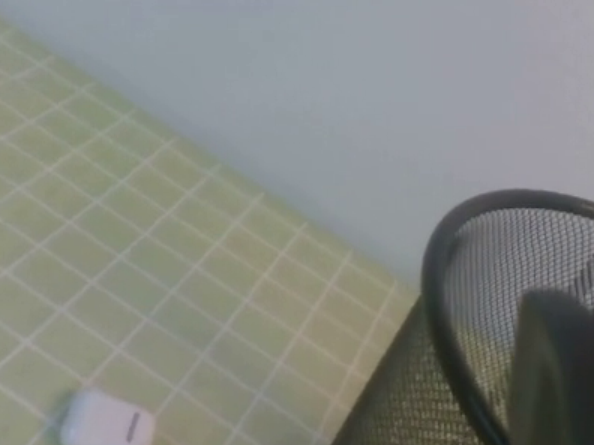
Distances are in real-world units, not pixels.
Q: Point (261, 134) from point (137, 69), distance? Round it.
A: 12 centimetres
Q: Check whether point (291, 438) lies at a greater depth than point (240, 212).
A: no
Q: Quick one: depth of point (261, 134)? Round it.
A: 75 centimetres
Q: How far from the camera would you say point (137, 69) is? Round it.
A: 76 centimetres
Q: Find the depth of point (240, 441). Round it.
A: 54 centimetres
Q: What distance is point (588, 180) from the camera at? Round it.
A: 67 centimetres
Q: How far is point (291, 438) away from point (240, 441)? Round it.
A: 3 centimetres
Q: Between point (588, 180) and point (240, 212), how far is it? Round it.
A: 26 centimetres
